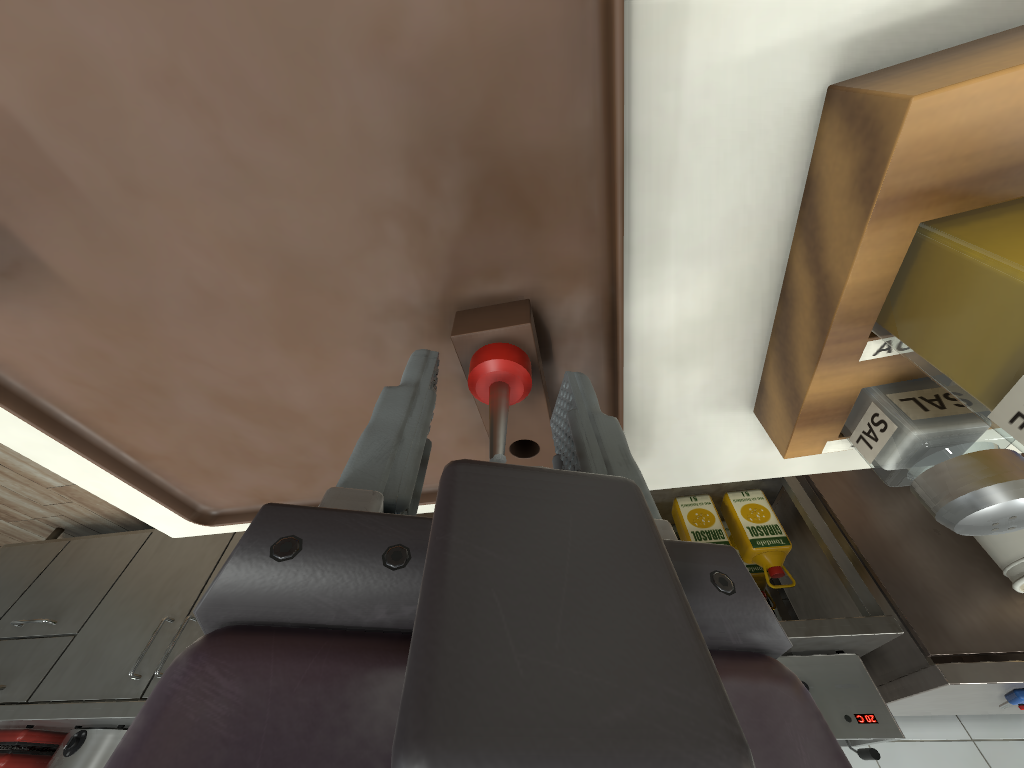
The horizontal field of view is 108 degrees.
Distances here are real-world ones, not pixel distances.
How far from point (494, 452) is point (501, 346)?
0.047m

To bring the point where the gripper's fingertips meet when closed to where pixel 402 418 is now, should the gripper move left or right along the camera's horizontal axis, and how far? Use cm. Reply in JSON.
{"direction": "left", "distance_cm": 2.6}

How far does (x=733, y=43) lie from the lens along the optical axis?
10.9 centimetres

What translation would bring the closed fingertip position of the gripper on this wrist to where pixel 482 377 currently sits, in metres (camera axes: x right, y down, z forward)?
(-0.006, -0.005, -0.010)

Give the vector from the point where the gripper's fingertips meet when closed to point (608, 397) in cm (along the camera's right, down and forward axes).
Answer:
(5.9, 0.5, 4.4)

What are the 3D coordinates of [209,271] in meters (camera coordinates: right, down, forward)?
(-0.126, -0.047, 0.154)

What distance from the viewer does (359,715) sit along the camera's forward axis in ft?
0.147

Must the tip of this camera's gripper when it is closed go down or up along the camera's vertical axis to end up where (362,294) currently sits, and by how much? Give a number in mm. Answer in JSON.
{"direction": "up", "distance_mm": 41}

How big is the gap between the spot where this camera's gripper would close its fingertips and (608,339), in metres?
0.059

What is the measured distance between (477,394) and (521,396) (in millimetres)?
18

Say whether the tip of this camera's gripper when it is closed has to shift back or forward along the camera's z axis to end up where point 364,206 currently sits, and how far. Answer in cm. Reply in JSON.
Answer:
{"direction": "back", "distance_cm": 2.1}

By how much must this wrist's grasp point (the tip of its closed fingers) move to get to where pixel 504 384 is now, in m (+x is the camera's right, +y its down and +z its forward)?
(0.003, -0.002, -0.009)

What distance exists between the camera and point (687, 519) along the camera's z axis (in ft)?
4.808

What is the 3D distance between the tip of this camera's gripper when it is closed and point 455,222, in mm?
68

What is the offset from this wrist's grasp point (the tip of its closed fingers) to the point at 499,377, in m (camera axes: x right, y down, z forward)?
(0.001, -0.005, -0.010)

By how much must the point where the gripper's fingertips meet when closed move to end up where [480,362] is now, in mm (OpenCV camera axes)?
(-7, -11, -10)

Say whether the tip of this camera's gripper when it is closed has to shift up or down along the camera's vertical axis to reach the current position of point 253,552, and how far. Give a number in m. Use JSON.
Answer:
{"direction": "down", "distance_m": 0.025}

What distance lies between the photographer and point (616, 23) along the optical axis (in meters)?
0.095

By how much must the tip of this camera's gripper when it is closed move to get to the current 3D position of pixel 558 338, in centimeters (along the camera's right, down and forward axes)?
(2.8, -2.4, 1.9)

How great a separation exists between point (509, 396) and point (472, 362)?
22 mm
